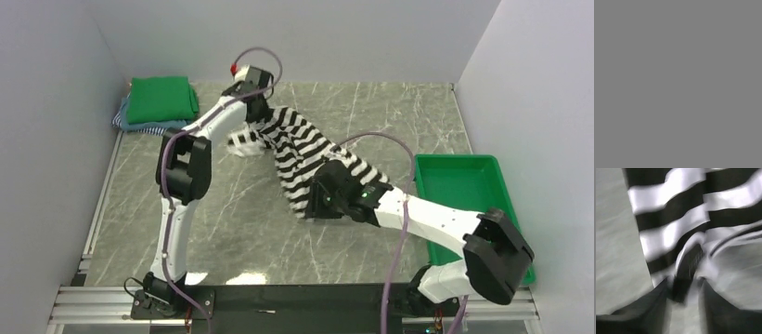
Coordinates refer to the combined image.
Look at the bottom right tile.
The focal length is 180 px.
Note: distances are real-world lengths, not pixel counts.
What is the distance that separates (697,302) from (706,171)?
6.08 inches

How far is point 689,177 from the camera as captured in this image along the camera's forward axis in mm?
169

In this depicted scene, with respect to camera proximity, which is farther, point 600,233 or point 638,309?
point 600,233

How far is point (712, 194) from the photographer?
0.173 m

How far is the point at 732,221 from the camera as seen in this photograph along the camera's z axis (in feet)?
0.569

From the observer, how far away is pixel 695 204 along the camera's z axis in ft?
0.572

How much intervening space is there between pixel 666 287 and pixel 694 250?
0.059 m

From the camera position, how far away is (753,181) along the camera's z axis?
16.0cm

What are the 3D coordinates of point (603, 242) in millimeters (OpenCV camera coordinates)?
(-109, -12, 267)

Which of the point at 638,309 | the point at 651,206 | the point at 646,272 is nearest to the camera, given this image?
the point at 638,309

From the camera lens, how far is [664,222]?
7.25 inches

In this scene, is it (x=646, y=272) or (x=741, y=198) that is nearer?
(x=741, y=198)

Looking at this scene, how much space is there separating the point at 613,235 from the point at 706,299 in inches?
7.82

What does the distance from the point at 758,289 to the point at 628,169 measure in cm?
19.1

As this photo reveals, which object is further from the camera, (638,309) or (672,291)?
(672,291)

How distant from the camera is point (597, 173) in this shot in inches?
9.33

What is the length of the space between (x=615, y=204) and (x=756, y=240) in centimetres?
18.1

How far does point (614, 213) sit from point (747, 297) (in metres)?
0.199

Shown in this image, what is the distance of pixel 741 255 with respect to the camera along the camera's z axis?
0.188m

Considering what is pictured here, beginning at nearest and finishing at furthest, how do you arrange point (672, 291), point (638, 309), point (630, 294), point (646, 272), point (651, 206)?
point (638, 309)
point (672, 291)
point (651, 206)
point (646, 272)
point (630, 294)

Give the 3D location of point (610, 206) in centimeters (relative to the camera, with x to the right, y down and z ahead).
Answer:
(-9.1, -5.8, 24.3)

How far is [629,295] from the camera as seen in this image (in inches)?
10.82

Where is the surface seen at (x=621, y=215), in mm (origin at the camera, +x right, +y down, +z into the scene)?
(-74, -46, 239)
